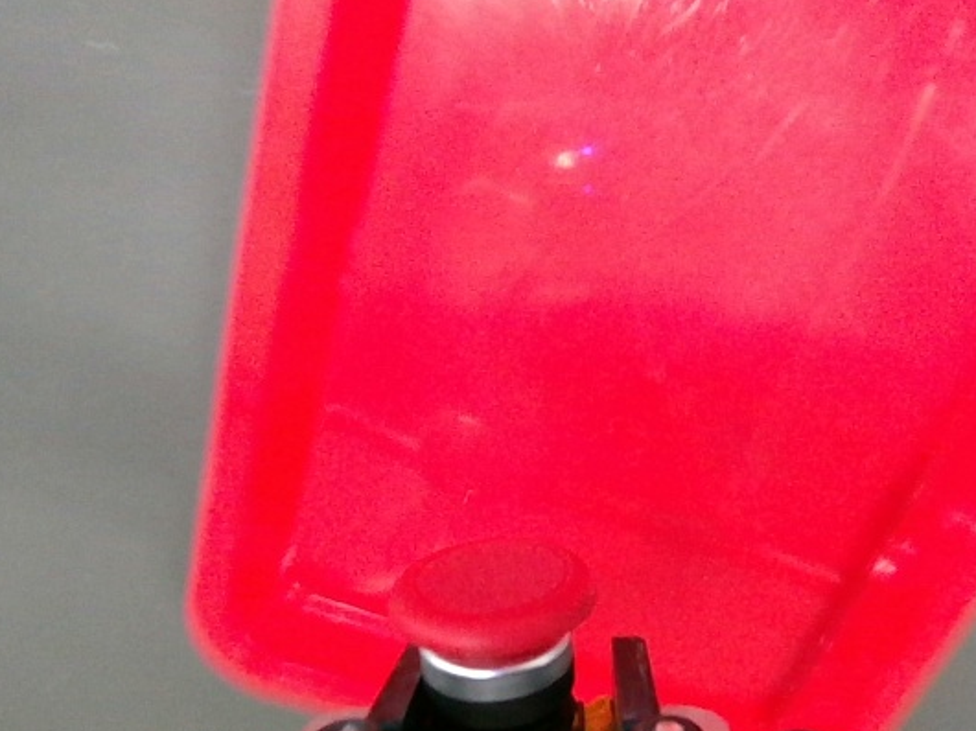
Operator: For this image, determine the depth of the red button. Report lengths in centimeters. Just the number.
Robot: 12
Operator: Is the red button small enough across to fit a 5 cm opening? (yes/no)
Robot: yes
